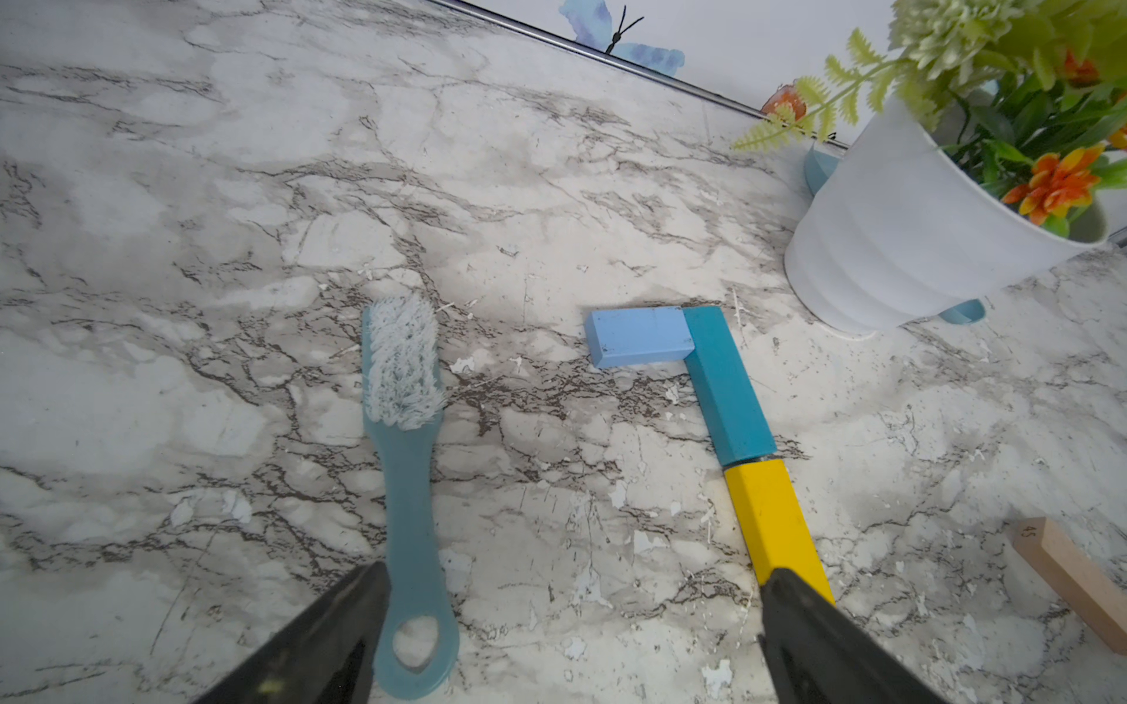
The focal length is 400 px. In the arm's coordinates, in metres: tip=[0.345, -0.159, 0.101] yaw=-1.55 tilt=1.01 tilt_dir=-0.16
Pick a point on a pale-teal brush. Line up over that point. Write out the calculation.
Pale-teal brush: pixel (405, 426)
Where the gripper would land: (510, 588)
Gap right in the image ≈ -0.054 m
Gap up in the image ≈ 0.060 m
Image right, in the arm's axes = (cos(yaw), sin(yaw)) = (cos(-1.55), sin(-1.55)) = (0.021, -1.000)
Image up, in the arm's axes = (-sin(yaw), cos(yaw)) = (1.000, 0.021)
Move = gap right · image right + gap up · image up = -0.054 · (0.021, -1.000) + 0.060 · (1.000, 0.021) = (0.059, 0.055) m
Target = tip + move = (0.345, -0.159) + (0.059, 0.055) = (0.404, -0.104) m
Distance to move = √(0.059² + 0.055²) = 0.081 m
Lined up to begin with (within 0.02 m)? 0.081 ≥ 0.02, so no
